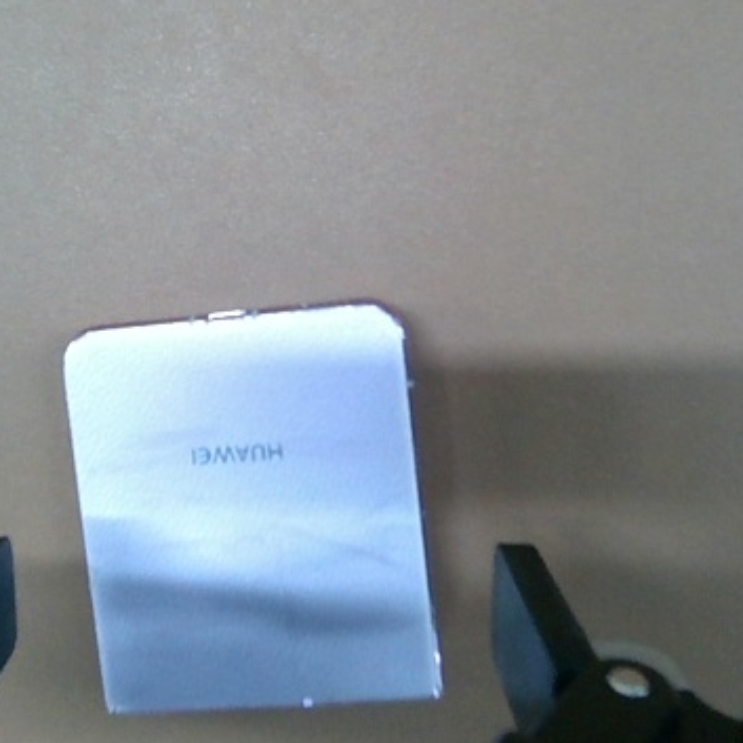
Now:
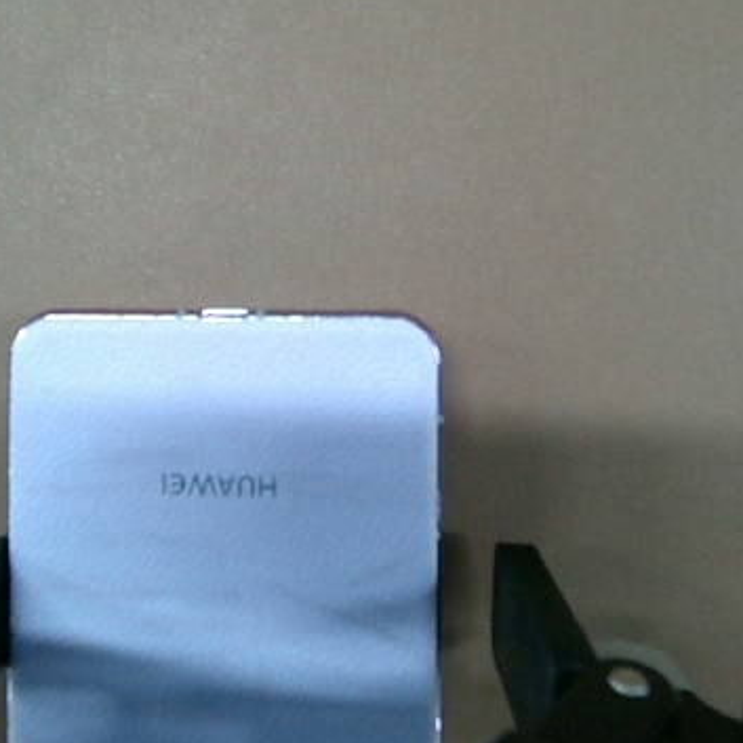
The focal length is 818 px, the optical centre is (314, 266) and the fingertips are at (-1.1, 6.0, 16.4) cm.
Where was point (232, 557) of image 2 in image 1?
[254, 509]
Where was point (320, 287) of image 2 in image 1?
[308, 283]
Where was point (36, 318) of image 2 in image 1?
[80, 334]
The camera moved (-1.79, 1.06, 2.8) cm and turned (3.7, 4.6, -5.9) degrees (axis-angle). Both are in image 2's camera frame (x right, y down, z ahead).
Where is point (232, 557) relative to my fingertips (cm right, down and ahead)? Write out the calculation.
Match in image 1: (254, 509)
Lens distortion: small
Corrected for the turn = (254, 509) rotated by (-3.7, -4.6, 5.9) degrees = (157, 559)
Disparity in x = 157 - 232 = -75 px
Pixels from centre = 157 - 314 = -157 px
Depth = (focal length × move right - pixels from centre × move ahead) / disparity = (818 × (-1.79) - (-157) × 2.8) / (-75) = (-1464.22 - (-439.6)) / (-75) = -1024.62 / (-75) = 13.7 cm
Right of the camera = (x - centre x) × depth / focal length = (232 - 314) × 13.7 / 818 = -1.4 cm
Down from the camera = (y - centre y) × depth / focal length = (557 - 266) × 13.7 / 818 = 4.9 cm
From the fingertips = (right, down, depth) - fingertips = (-1.4, 4.9, 13.7) - (-1.1, 6.0, 16.4) = (-0.3, -1.1, -2.7) cm
Between the fingers? maybe
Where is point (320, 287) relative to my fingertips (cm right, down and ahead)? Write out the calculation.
Match in image 1: (308, 283)
Lens distortion: small
Corrected for the turn = (308, 283) rotated by (-3.7, -4.6, 5.9) degrees = (238, 332)
Disparity in x = 238 - 320 = -82 px
Pixels from centre = 238 - 314 = -76 px
Depth = (focal length × move right - pixels from centre × move ahead) / disparity = (818 × (-1.79) - (-76) × 2.8) / (-82) = (-1464.22 - (-212.8)) / (-82) = -1251.42 / (-82) = 15.3 cm
Right of the camera = (x - centre x) × depth / focal length = (320 - 314) × 15.3 / 818 = 0.1 cm
Down from the camera = (y - centre y) × depth / focal length = (287 - 266) × 15.3 / 818 = 0.4 cm
From the fingertips = (right, down, depth) - fingertips = (0.1, 0.4, 15.3) - (-1.1, 6.0, 16.4) = (1.2, -5.6, -1.1) cm
Between the fingers? no
